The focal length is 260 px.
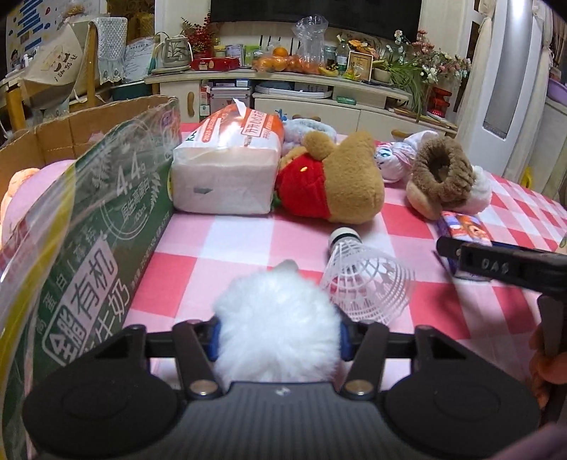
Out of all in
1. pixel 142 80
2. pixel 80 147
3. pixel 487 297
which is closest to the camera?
pixel 487 297

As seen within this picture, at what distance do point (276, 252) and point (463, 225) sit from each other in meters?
0.177

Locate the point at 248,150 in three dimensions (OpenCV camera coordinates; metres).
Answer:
(-0.025, -0.071, 0.185)

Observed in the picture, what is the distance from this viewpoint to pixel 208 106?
1.156 metres

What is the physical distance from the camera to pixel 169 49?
1.026 meters

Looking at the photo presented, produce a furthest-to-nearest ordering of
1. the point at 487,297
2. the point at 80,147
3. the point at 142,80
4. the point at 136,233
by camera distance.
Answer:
the point at 142,80 > the point at 80,147 > the point at 487,297 > the point at 136,233

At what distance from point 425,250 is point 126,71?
172.3 centimetres

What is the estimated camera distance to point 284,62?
1000 millimetres

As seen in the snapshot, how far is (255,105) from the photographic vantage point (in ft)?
3.704

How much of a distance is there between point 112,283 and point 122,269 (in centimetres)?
1.4

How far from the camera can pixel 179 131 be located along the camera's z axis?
7.79 inches

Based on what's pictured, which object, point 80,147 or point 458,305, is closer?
point 458,305

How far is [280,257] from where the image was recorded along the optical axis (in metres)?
0.194

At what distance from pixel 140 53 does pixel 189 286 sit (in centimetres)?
165.9

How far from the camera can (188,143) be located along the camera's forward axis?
0.184 m

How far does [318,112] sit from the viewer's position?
113.6 cm

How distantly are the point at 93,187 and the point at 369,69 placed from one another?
1388mm

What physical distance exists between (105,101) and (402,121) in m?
1.636

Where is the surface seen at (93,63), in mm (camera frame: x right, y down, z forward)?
(-941, -918, 806)

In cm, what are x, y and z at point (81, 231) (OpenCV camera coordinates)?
(-9.1, -0.7, 9.4)

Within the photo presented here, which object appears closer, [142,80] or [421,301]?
[421,301]

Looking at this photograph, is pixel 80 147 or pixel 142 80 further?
pixel 142 80

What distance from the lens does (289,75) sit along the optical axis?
1032 mm
